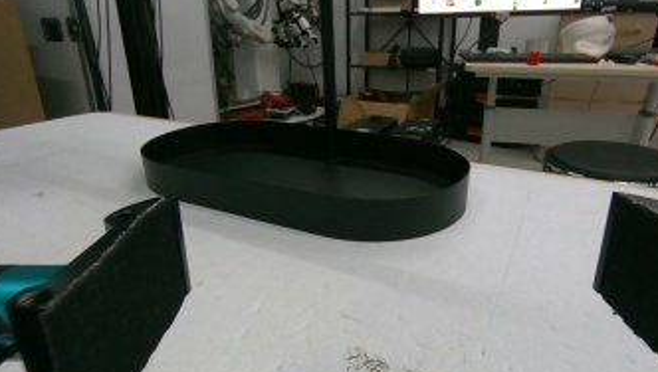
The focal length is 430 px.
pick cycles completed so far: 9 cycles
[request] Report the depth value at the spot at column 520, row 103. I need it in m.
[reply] That's 2.42 meters.
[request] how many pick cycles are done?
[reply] 9 cycles
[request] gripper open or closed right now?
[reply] The gripper is open.
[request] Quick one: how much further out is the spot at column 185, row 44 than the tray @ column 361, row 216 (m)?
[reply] Estimated 2.16 meters.
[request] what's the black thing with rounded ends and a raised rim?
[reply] It's a shallow oval tray.
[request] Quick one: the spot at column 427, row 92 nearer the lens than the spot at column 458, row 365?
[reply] no
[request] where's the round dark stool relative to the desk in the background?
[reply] The stool is in front of the desk, on the right side of the view.
